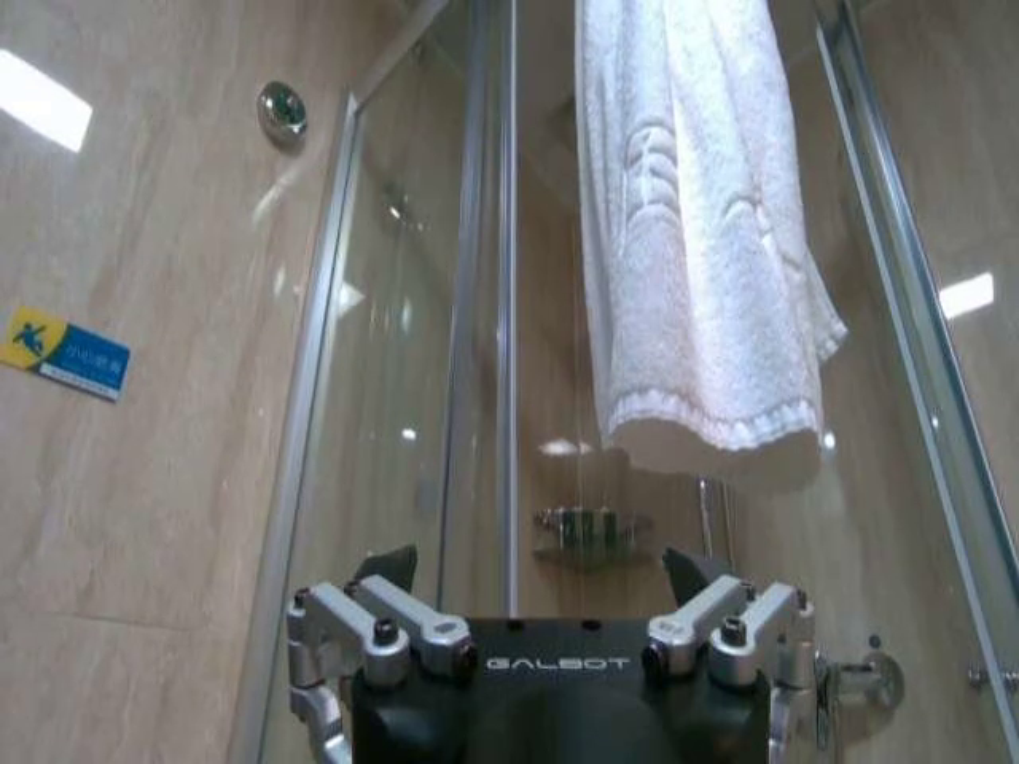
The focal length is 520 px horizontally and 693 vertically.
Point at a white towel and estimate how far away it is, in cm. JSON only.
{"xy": [712, 319], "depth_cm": 42.1}
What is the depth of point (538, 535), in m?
1.268
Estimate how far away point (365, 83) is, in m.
1.077
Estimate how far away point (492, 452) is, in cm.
58.3
